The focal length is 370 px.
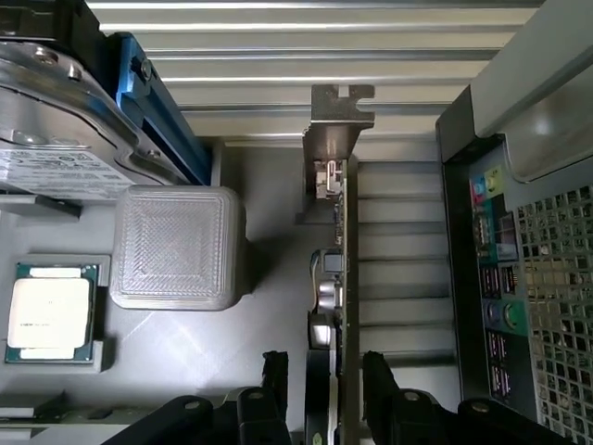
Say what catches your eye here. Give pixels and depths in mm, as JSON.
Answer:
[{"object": "silver bracket", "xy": [338, 107], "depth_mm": 109}]

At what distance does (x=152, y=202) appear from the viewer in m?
0.083

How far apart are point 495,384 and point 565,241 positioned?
0.308 ft

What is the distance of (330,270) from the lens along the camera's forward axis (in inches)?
5.83

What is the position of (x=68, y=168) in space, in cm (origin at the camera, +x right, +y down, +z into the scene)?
(-9.2, -2.4, 14.5)

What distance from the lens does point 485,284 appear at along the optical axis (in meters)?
0.202

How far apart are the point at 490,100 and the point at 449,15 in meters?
0.124

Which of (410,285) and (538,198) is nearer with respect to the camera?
(538,198)

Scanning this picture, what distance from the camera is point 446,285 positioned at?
225 mm

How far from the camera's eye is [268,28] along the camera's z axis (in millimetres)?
252

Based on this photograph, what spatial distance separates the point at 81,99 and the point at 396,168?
18.7cm

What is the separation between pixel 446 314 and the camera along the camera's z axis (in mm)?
222

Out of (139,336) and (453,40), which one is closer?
(139,336)

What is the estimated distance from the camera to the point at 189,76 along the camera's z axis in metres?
0.246

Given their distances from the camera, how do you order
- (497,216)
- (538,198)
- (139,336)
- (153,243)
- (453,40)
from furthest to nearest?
(453,40) > (139,336) > (497,216) > (538,198) > (153,243)

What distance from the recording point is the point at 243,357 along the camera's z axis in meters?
0.212

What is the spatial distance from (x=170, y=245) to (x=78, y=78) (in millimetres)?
48

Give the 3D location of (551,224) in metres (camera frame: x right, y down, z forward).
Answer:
(0.107, -0.001, 0.151)
